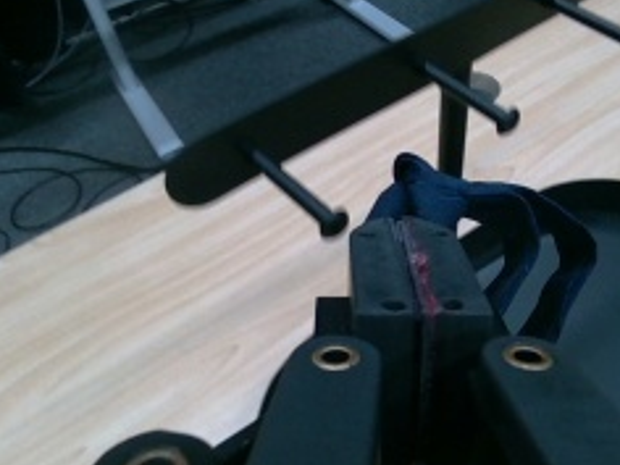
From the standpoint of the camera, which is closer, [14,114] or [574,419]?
[574,419]

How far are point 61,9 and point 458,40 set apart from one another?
1.811 m

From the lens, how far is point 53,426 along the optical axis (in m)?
0.328

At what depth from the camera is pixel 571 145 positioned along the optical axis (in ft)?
1.339

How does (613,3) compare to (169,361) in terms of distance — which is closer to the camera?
(169,361)

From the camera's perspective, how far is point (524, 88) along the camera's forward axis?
45.8 cm

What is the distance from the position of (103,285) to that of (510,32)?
30.0 cm

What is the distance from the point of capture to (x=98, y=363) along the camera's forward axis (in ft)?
1.149

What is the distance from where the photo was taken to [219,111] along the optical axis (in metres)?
1.561

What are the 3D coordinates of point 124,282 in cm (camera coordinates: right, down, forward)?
(-12.3, 3.3, 38.8)

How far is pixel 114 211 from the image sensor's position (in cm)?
43.4

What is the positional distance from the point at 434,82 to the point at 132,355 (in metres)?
0.255

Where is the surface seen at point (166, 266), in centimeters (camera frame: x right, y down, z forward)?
(-9.6, 2.3, 39.1)

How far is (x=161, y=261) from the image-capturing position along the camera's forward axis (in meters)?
0.395

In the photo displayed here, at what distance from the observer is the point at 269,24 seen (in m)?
1.821

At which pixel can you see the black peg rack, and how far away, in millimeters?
(403,69), 184 millimeters

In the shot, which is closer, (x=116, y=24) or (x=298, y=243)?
(x=298, y=243)

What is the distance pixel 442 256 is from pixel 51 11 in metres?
1.926
